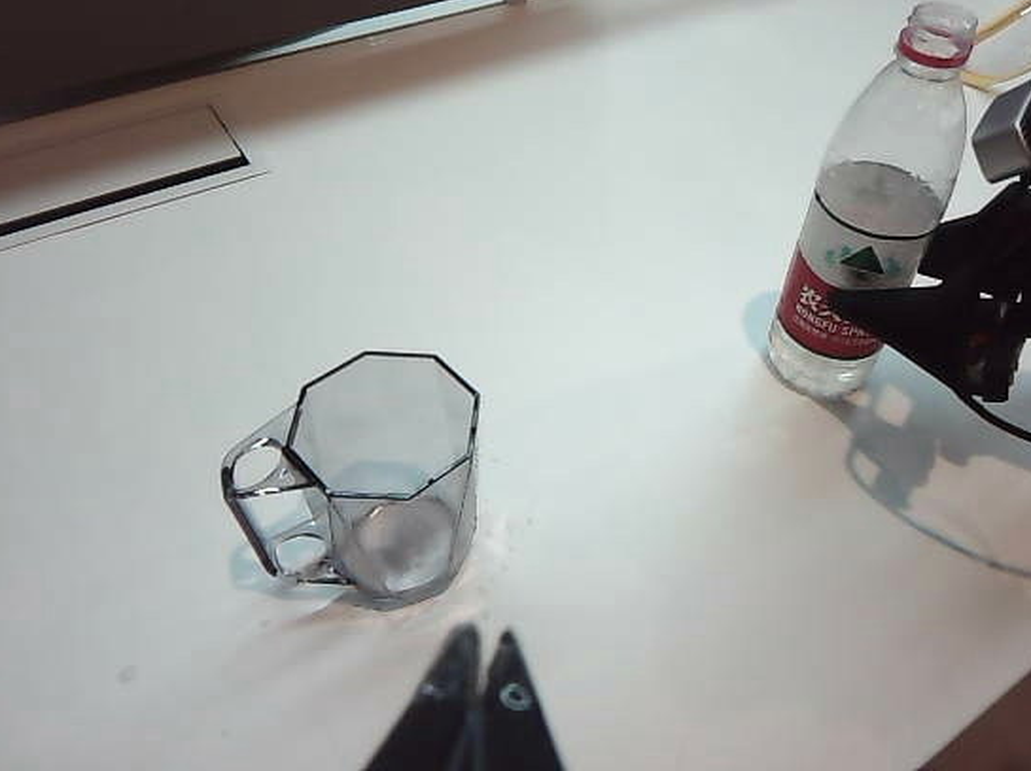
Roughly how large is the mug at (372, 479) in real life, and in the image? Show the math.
Physical size ≈ 10.1 cm
Opposite edges: (222, 476), (473, 481)
Size in pixels = √((473 - 222)² + (481 - 476)²) = 251 px
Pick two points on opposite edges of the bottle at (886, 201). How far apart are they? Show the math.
Physical size ≈ 6.1 cm
Opposite edges: (817, 178), (939, 219)
Size in pixels = √((939 - 817)² + (219 - 178)²) = 129 px
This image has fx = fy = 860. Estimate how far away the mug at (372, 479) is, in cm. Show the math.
Depth = focal length · physical size / size in pixels = 860 · 10.1 / 251 = 34.6 cm
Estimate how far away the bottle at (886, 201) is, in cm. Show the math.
Depth = focal length · physical size / size in pixels = 860 · 6.1 / 129 = 40.7 cm
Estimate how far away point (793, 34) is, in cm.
83.9
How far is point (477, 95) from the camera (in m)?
0.730
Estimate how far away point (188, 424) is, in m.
0.476
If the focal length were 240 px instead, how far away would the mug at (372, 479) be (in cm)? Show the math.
Depth = focal length · physical size / size in pixels = 240 · 10.1 / 251 = 9.7 cm
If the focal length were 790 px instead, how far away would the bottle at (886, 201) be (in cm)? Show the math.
Depth = focal length · physical size / size in pixels = 790 · 6.1 / 129 = 37.4 cm
